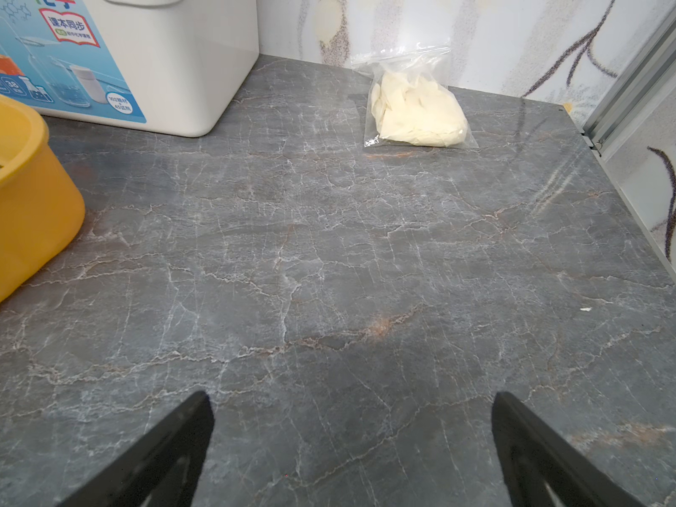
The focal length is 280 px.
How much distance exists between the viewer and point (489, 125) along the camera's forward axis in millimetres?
338

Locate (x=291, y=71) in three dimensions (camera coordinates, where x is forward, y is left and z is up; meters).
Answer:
(0.379, 0.061, 0.227)

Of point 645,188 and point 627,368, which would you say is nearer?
point 627,368

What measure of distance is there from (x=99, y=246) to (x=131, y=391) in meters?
0.107

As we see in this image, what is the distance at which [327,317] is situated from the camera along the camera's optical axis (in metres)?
0.192

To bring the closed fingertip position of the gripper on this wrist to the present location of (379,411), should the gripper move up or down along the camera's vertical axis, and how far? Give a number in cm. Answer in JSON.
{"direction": "down", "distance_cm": 3.5}

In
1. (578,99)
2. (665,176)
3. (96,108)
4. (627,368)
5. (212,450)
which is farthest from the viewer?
(578,99)

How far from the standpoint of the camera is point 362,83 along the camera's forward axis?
0.375 metres

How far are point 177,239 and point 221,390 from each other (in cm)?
11.3

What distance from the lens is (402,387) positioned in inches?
6.73

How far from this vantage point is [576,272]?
8.90 inches

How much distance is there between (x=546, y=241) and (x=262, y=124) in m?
0.294

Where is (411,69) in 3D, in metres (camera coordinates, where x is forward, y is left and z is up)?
(0.348, -0.092, 0.214)

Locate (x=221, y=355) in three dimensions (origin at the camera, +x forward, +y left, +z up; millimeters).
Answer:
(173, 69, -57)

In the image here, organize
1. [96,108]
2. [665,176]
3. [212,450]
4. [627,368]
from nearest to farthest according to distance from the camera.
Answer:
[212,450] < [627,368] < [96,108] < [665,176]

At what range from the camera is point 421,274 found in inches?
8.47

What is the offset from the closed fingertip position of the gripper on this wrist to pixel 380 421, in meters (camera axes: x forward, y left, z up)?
(0.064, -0.020, -0.039)

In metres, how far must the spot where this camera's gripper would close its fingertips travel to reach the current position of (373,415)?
0.077

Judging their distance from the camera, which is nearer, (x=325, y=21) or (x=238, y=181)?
(x=238, y=181)

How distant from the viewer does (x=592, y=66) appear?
35.2cm

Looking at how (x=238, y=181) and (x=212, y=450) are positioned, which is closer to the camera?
(x=212, y=450)

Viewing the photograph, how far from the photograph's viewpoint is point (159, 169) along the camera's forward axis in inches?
10.11

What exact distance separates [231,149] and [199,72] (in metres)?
0.063

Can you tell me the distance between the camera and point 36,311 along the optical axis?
0.180m

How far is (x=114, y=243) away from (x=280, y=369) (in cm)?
15.3

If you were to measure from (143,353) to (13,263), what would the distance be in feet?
0.297

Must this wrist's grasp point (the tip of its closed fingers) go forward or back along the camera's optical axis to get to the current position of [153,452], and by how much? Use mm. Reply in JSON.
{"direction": "back", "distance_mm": 22}
